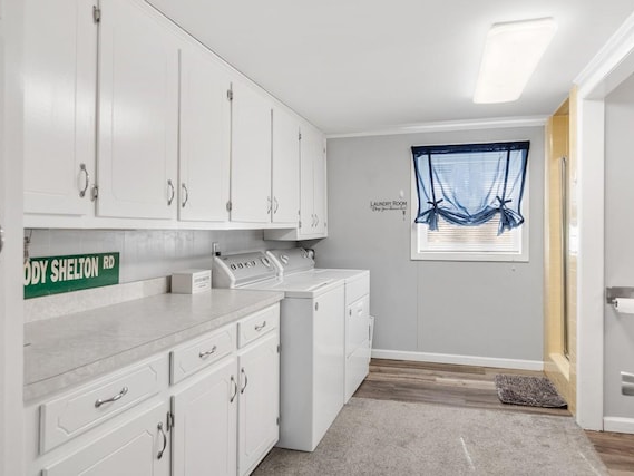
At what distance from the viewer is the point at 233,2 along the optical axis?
80.0 inches

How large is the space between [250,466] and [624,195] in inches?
109

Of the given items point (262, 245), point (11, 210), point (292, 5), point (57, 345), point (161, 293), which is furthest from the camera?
point (262, 245)

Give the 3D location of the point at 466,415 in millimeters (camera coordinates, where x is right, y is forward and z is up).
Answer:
(1068, 3240, -1266)

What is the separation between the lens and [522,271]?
13.8ft

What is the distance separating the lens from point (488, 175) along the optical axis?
167 inches

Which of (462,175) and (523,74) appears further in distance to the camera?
(462,175)

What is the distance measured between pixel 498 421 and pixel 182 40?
3078 millimetres

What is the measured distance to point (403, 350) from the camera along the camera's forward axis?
179 inches

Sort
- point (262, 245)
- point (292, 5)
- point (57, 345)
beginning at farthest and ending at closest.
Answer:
point (262, 245) → point (292, 5) → point (57, 345)

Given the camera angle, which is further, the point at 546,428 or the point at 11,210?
the point at 546,428

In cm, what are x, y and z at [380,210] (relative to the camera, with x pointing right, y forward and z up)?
(65, 461, 28)

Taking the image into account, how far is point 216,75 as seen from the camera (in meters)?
2.60

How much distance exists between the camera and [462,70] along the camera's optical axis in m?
2.85

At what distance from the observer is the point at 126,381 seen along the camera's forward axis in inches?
58.0

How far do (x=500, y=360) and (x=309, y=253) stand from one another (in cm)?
209

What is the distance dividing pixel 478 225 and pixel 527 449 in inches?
84.0

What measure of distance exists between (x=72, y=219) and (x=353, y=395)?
8.68 feet

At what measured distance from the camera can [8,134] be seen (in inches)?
37.7

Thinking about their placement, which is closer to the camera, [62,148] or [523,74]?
[62,148]

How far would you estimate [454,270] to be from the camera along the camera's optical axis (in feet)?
14.4

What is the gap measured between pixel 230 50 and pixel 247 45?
0.42 feet

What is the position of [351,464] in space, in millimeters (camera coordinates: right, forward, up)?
(197, 2588, -1285)
